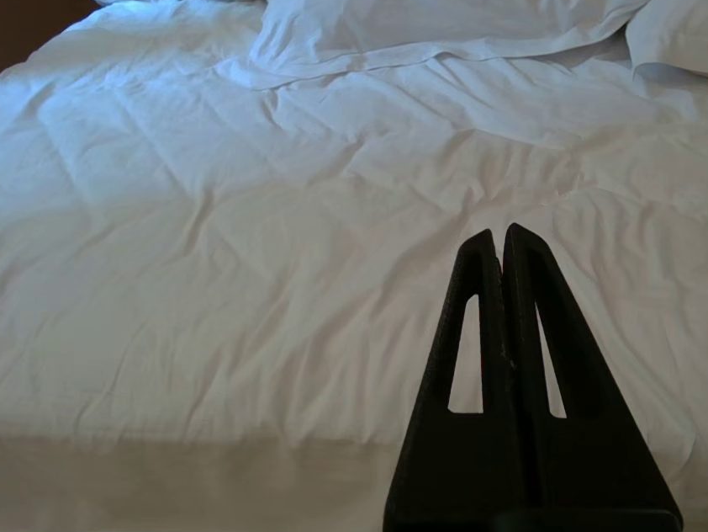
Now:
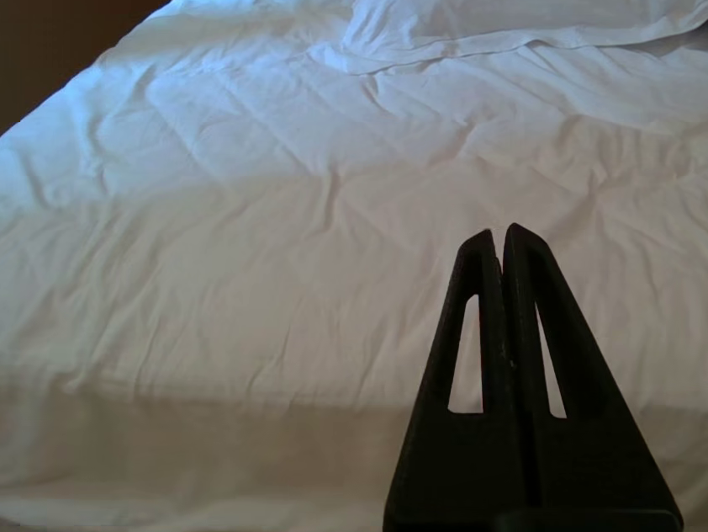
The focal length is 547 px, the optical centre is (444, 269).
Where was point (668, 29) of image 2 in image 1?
[578, 40]
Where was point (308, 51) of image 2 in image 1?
[215, 66]
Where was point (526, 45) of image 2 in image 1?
[435, 57]
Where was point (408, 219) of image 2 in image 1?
[269, 242]
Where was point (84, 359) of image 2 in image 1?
out of view
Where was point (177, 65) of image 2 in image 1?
[79, 81]
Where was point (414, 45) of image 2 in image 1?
[321, 58]
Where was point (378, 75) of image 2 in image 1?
[280, 90]
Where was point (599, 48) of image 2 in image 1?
[507, 60]
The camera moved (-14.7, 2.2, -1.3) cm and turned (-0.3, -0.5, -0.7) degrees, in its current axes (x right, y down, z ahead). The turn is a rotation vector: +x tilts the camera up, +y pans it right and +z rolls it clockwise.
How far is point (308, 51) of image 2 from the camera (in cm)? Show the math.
Match in image 1: (215, 66)
Lens distortion: small
Corrected for the turn = (215, 66) rotated by (0.3, 0.5, 0.7) degrees = (223, 61)
Parallax in x = 223 - 308 = -85 px
Pixels from centre = 223 - 444 = -221 px
Depth = (focal length * move right - pixels from centre * move ahead) / parallax = (547 * (-14.7) - (-221) * (-1.3)) / (-85) = (-8040.9 - 287.3) / (-85) = -8328.2 / (-85) = 98.0 cm
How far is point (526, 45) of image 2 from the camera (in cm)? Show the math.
Match in image 1: (435, 57)
Lens distortion: small
Corrected for the turn = (435, 57) rotated by (0.3, 0.5, 0.7) degrees = (442, 54)
Parallax in x = 442 - 526 = -84 px
Pixels from centre = 442 - 444 = -2 px
Depth = (focal length * move right - pixels from centre * move ahead) / parallax = (547 * (-14.7) - (-2) * (-1.3)) / (-84) = (-8040.9 - 2.6) / (-84) = -8043.5 / (-84) = 95.8 cm
